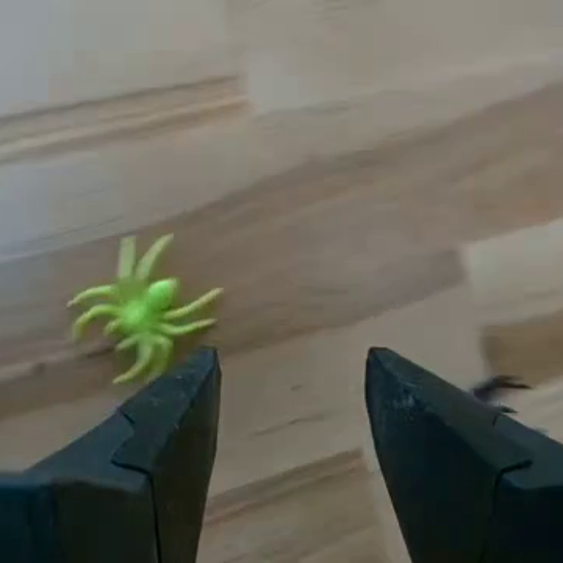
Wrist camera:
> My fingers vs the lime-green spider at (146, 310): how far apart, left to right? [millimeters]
That's 36 millimeters to the left.
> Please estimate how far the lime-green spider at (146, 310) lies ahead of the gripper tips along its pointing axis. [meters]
Still 0.017 meters.
